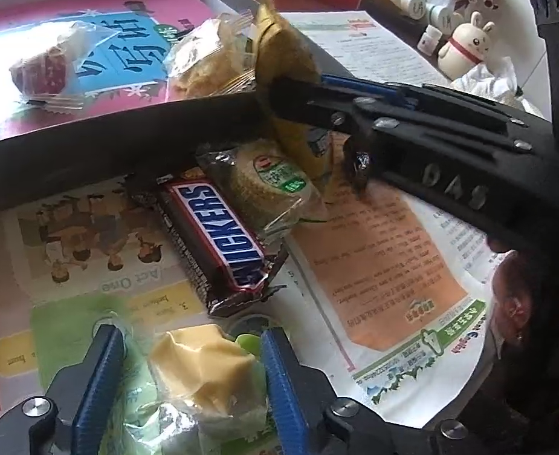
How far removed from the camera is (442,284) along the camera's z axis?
204mm

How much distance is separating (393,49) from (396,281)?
0.34 metres

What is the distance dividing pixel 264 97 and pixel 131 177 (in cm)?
7.1

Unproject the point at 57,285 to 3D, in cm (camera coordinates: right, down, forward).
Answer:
(-8.2, 2.2, 12.1)

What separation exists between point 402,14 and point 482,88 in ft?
0.63

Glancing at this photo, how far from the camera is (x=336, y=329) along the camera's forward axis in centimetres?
15.8

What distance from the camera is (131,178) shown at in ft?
0.51

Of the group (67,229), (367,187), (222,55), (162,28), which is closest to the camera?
(67,229)

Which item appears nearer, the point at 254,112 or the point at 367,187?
the point at 254,112

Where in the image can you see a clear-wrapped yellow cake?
[203,367]

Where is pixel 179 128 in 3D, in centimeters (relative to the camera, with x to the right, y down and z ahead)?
(-4.4, -4.5, 15.9)

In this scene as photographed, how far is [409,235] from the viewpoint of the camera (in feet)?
0.71

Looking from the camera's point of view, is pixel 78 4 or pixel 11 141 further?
pixel 78 4

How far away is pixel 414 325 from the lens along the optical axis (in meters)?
0.18

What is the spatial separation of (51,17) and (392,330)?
312mm

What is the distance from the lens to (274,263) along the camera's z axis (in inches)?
5.68

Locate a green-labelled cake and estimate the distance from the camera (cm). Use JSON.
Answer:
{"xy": [266, 183], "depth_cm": 16.0}

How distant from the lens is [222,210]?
15.0cm

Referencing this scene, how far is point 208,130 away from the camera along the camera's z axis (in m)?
0.17
